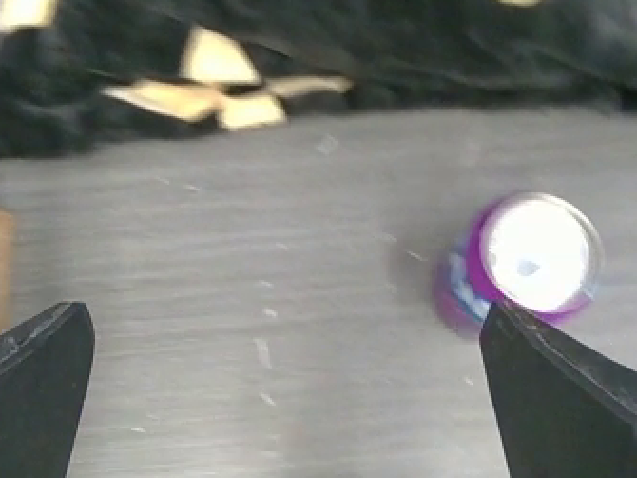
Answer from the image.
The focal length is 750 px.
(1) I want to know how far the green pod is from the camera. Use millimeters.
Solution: This image doesn't seem to have a green pod in it.
(2) Point to the purple can, then give the depth in millimeters.
Solution: 520,261, 347 mm
